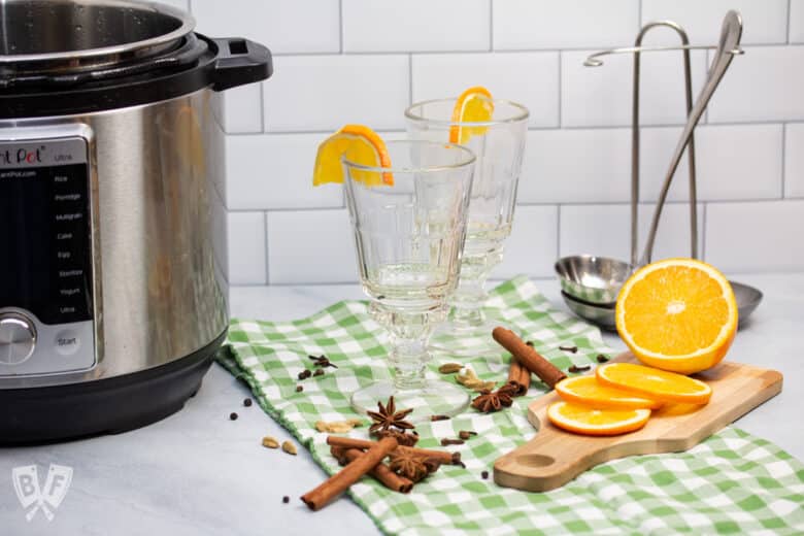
1. Is the cinnamon stick at (419, 451) or is the metal ladle the farther one from the camera?
the metal ladle
2. Estimate the actual length of the cinnamon stick at (419, 451).
0.08 metres
3. How much does the metal ladle measure along its longest side?
0.24 metres
4. So how far away from us is the glass foot at (413, 399) in this picture?
1.25 metres
